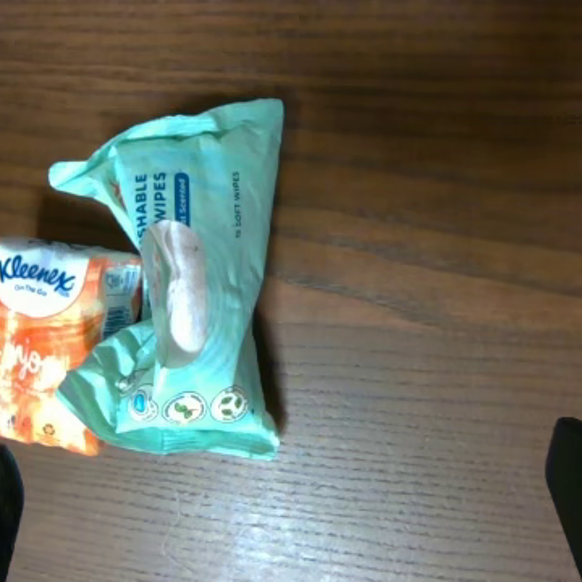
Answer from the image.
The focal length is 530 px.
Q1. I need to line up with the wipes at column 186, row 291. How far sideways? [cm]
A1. left 2.6 cm

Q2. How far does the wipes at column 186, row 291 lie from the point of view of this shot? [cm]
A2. about 16.3 cm

